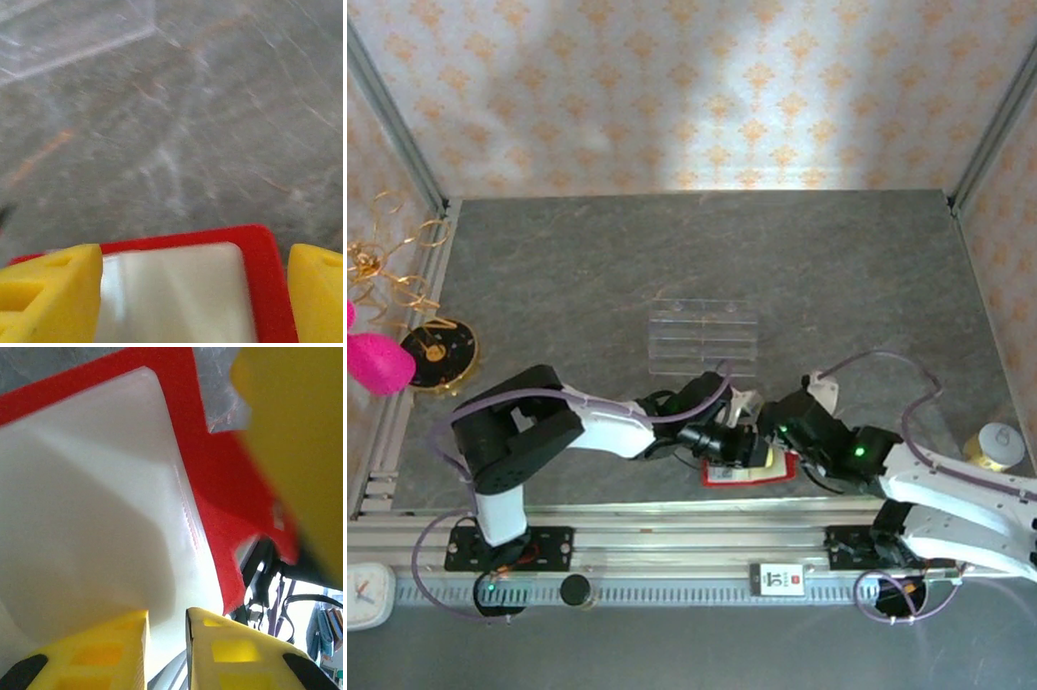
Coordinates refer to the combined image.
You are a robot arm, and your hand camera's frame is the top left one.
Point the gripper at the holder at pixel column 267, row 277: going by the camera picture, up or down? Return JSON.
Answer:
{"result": "down"}
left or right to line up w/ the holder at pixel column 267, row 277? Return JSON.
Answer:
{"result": "right"}
